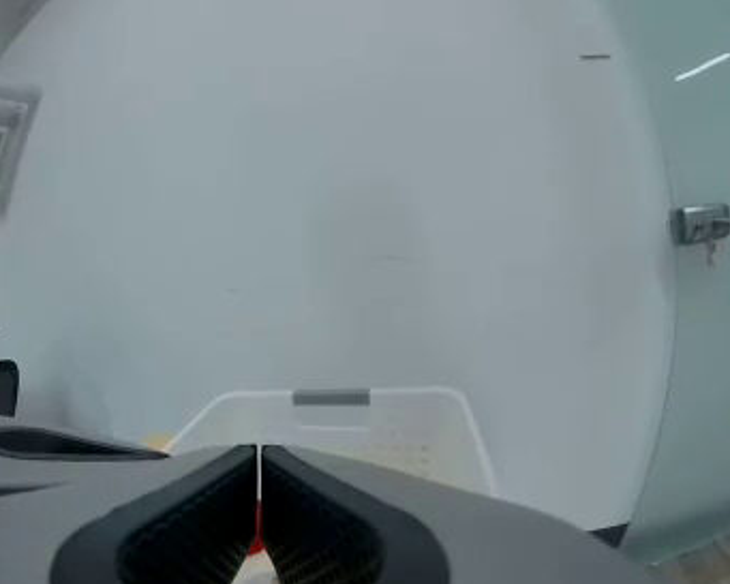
The spot at pixel [546, 281] sits 76.5cm from the camera.
From where the picture was taken, the spot at pixel [67, 67] is about 73.5cm away.
The spot at pixel [37, 152] is at a depth of 82.1cm.
The distance between the camera and the spot at pixel [157, 90] comes out to 74.5cm.
The distance between the lens and the spot at pixel [422, 234] is 77.3cm.
